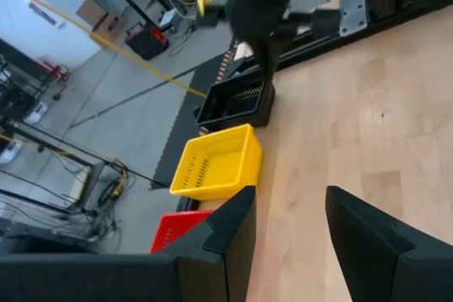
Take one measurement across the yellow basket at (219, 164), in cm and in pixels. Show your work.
Real span ≈ 16.2 cm
Opposite edges: (174, 178), (262, 153)
Span in pixels = √((262 - 174)² + (178 - 153)²) = 91 px
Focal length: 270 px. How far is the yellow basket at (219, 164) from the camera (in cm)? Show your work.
Distance from the camera = focal length · real span / span in pixels = 270 · 16.2 / 91 = 48.1 cm
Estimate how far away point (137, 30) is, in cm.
364.4
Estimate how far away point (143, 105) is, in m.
3.237
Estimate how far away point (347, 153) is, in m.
0.395
